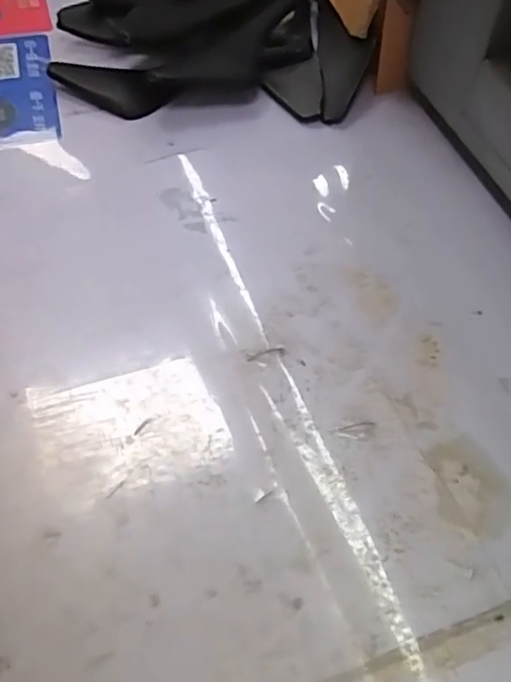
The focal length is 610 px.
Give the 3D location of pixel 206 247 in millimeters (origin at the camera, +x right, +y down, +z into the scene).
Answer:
(-35, -72, 452)

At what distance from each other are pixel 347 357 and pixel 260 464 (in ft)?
0.310

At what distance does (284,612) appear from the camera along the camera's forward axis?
1.051ft

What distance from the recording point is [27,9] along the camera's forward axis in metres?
0.611

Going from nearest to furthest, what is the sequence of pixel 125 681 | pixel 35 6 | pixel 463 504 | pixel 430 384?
pixel 125 681 → pixel 463 504 → pixel 430 384 → pixel 35 6

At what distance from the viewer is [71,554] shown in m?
0.333

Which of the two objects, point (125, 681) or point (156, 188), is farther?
point (156, 188)

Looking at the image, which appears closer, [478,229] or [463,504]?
[463,504]

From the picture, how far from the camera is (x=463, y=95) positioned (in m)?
0.464

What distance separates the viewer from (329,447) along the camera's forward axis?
37.0 centimetres

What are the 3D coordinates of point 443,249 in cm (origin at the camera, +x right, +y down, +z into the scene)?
(14.5, -7.2, 45.6)

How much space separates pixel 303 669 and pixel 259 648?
2.3 cm

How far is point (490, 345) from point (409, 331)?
0.182ft

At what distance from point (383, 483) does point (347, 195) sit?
236 millimetres

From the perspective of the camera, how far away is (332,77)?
54.0 centimetres

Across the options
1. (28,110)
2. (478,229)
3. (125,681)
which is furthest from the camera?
(28,110)

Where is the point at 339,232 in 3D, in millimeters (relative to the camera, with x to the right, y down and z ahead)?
(66, -86, 462)

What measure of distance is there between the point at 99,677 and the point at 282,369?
19.4 cm

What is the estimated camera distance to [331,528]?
1.123 feet

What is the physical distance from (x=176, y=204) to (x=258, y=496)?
23.9cm

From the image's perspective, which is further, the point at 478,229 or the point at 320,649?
the point at 478,229

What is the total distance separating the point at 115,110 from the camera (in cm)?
53.7

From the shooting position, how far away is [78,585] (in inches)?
12.82
